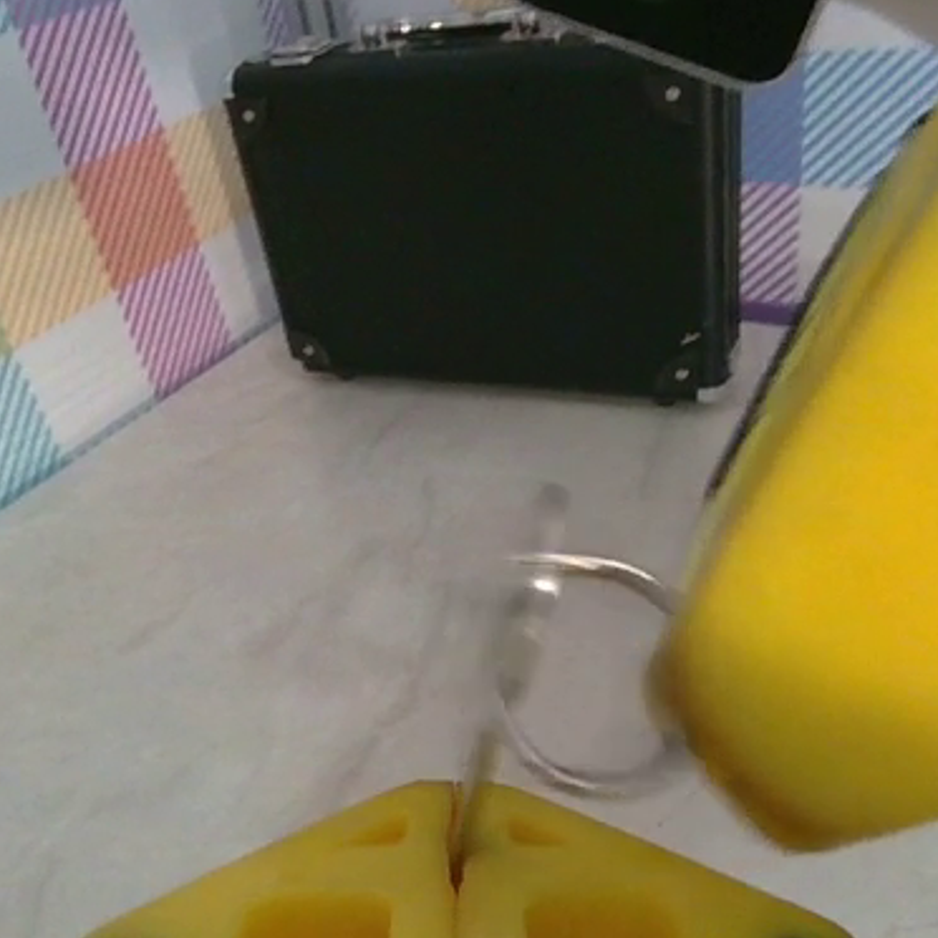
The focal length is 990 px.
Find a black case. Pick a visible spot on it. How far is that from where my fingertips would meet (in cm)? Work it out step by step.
Where the fingertips would meet: at (458, 841), depth: about 9.3 cm
Black case: at (495, 200), depth: about 55.5 cm
Ahead = object depth - fingertip depth = 55.5 - 9.3 = 46.2 cm
Right of the fingertips: about 2.5 cm
Down from the fingertips: about -18.5 cm
Total distance = sqrt(ahead^2 + right^2 + down^2) = sqrt(46.2^2 + 2.5^2 + (-18.5)^2) = 49.8 cm
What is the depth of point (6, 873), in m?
0.39
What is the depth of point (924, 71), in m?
0.59
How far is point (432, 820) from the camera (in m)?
0.08
